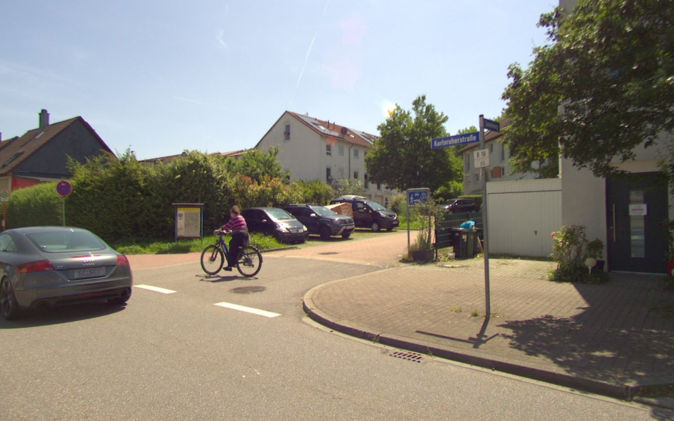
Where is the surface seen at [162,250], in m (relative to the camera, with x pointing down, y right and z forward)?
(1.49, -6.67, 16.01)

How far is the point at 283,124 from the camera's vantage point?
171 ft

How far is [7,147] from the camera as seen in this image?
39283 mm

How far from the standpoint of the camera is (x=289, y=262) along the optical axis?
12.6m

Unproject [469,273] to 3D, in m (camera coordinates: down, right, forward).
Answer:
(1.40, 3.02, 10.03)

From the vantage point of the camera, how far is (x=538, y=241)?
13886mm

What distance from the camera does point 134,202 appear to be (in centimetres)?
1727

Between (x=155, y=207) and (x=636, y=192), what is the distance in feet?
53.9

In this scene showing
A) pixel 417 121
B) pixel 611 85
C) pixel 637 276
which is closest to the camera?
pixel 611 85

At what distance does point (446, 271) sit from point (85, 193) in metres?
14.9

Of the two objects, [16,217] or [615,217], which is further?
[16,217]

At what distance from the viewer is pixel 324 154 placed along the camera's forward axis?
49131 millimetres

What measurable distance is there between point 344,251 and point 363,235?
828 centimetres

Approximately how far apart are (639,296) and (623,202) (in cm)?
306

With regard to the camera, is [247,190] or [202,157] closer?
[202,157]

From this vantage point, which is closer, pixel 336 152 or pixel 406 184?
pixel 406 184

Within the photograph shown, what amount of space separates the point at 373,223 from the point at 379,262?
11995 millimetres

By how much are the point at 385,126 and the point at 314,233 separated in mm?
26482

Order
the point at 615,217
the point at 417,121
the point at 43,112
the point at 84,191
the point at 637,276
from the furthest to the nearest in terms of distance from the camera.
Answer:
the point at 417,121 > the point at 43,112 > the point at 84,191 > the point at 615,217 > the point at 637,276

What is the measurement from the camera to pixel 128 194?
56.8 feet

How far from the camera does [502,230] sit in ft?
47.8

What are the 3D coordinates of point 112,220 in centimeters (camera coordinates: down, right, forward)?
(40, -919, 1706)

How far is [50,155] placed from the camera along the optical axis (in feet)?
103
